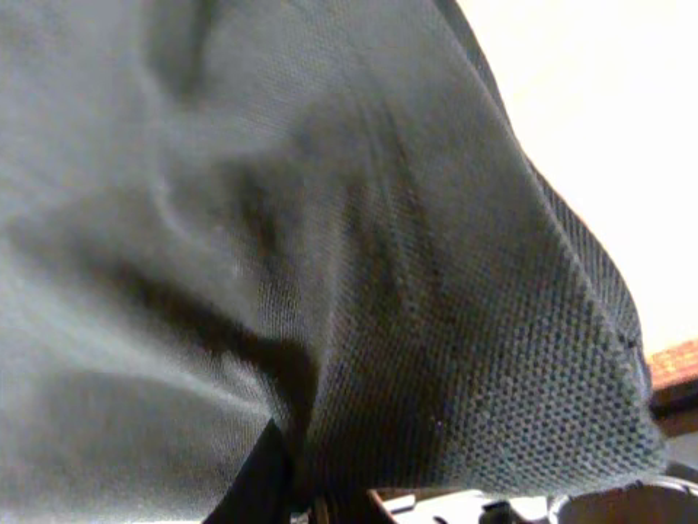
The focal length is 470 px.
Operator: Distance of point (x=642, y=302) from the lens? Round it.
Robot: around 0.20 meters
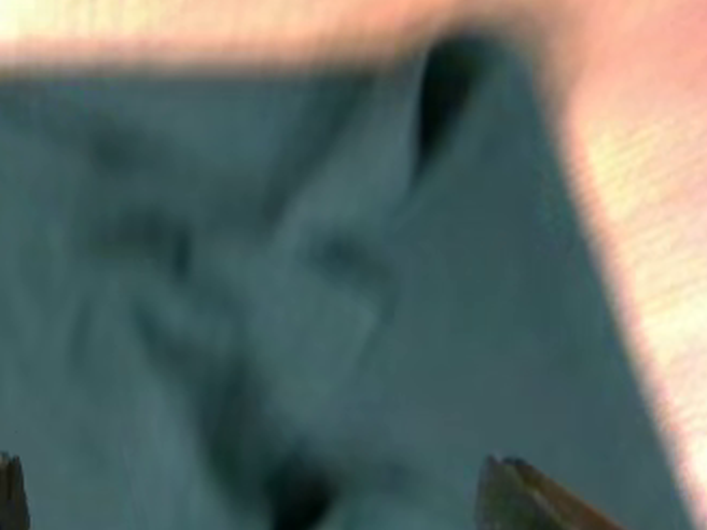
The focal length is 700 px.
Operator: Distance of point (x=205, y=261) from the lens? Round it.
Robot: around 0.28 meters
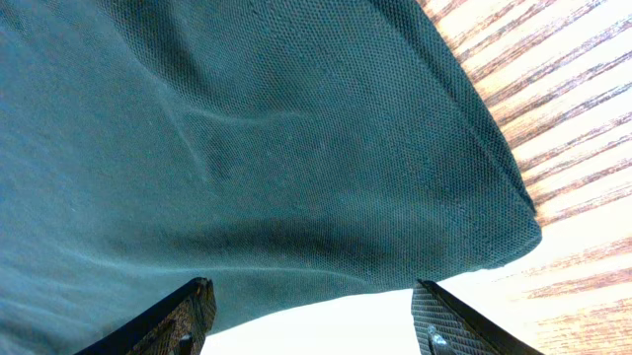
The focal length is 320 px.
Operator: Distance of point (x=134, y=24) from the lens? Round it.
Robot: around 0.11 meters
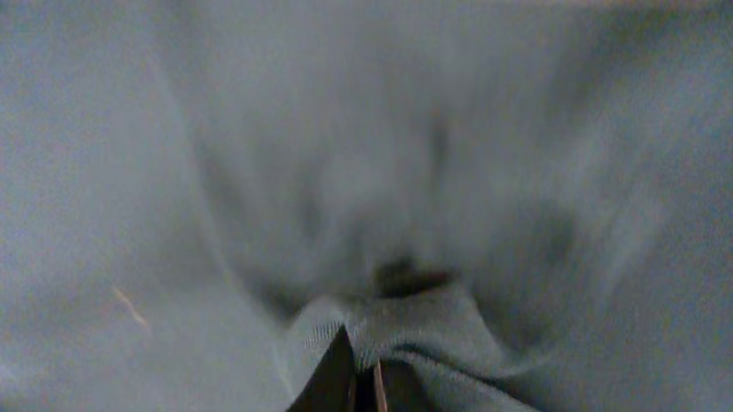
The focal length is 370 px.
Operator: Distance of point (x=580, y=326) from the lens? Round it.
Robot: around 0.14 meters
